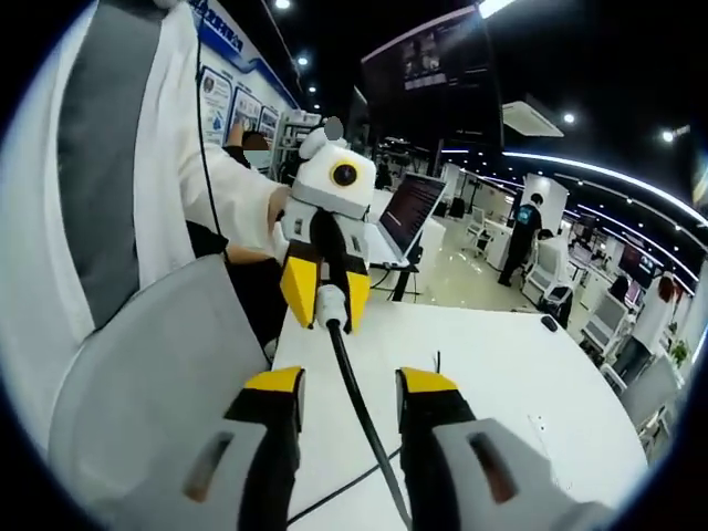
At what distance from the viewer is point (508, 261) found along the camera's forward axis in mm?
3012

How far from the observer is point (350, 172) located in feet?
0.68

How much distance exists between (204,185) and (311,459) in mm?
433

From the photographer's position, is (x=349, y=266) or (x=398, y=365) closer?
(x=349, y=266)

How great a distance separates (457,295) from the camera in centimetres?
249.9

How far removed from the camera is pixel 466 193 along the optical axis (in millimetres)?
5261

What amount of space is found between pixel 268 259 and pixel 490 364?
0.91m

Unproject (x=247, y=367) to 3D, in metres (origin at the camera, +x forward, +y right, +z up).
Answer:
(0.343, -0.184, -0.174)

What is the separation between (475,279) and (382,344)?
9.920 feet

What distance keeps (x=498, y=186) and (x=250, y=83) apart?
5600mm

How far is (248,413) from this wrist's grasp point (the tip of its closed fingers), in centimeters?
7.5

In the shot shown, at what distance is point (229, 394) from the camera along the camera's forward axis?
280mm

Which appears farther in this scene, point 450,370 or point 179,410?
point 450,370

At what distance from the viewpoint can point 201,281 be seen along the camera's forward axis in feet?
0.91

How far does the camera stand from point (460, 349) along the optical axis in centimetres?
55.6

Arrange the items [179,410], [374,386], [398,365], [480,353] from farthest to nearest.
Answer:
[480,353] → [398,365] → [374,386] → [179,410]

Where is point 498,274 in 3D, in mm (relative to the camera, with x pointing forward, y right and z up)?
(3465, 2481, -144)

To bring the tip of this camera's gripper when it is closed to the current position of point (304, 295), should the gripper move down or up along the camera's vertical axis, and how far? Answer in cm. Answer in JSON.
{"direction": "up", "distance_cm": 4.3}

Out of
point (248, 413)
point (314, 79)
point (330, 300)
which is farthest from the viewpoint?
point (314, 79)

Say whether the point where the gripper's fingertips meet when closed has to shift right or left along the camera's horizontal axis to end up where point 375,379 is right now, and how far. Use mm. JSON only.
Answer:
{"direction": "right", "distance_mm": 39}

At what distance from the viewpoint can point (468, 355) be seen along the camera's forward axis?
21.02 inches

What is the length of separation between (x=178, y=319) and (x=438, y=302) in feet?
7.69

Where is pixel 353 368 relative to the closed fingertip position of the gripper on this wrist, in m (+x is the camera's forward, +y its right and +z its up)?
(0.321, -0.006, -0.148)

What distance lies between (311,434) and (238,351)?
180mm

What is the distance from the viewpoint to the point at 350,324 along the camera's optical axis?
0.15 meters

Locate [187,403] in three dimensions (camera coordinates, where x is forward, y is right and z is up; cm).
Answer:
(20.0, -21.2, -17.4)

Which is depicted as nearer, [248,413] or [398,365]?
[248,413]
